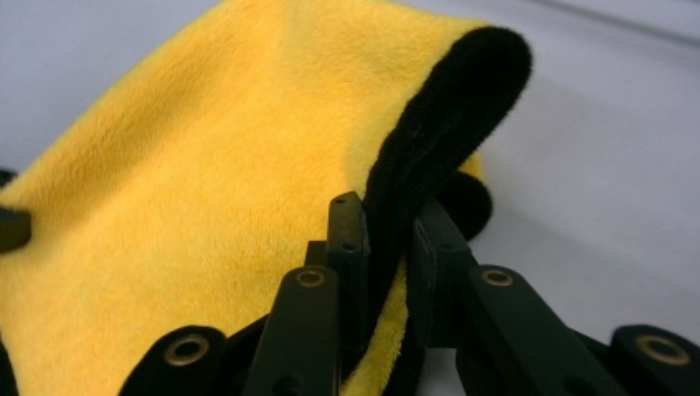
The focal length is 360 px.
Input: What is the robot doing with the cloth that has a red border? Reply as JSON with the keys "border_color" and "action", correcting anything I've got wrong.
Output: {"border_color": "black, not red", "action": "the gripper's jaws are on either side of the cloth's folded edge"}
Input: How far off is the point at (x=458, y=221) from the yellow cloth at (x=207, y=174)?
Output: 3.4 in
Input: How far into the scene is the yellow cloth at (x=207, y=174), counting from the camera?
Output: 5.0 in
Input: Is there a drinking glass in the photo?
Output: No, there isn't one.
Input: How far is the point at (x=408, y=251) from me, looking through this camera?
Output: 3.4 in
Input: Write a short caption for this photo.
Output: Gripper at a cloth's folded edge
